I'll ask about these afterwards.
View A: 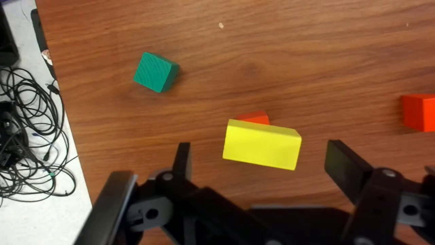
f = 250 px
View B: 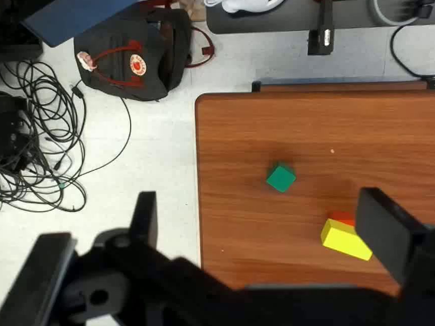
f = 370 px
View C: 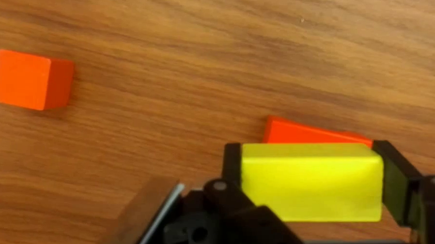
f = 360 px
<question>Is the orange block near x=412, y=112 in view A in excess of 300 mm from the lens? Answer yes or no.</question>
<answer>no</answer>
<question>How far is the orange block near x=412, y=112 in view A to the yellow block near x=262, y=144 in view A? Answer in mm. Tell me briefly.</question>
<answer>Somewhere around 147 mm.</answer>
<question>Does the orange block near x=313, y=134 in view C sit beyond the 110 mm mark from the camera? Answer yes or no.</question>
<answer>yes</answer>
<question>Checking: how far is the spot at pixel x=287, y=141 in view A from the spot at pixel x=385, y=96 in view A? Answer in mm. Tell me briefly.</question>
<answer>~130 mm</answer>
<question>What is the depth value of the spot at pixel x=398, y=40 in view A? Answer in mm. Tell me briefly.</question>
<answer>That's 235 mm.</answer>
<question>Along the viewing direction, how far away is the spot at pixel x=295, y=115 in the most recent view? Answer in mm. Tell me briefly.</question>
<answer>Around 235 mm.</answer>
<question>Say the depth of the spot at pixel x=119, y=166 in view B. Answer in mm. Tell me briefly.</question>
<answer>Depth: 1494 mm.</answer>
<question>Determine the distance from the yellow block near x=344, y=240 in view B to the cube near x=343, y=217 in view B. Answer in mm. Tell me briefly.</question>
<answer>roughly 58 mm</answer>
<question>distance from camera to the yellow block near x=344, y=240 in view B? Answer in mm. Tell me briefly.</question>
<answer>It's 501 mm away.</answer>
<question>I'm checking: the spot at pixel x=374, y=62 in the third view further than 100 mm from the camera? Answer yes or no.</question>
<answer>yes</answer>
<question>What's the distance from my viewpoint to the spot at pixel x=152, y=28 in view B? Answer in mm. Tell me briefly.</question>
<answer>The camera is 1117 mm from the spot at pixel x=152, y=28 in view B.</answer>
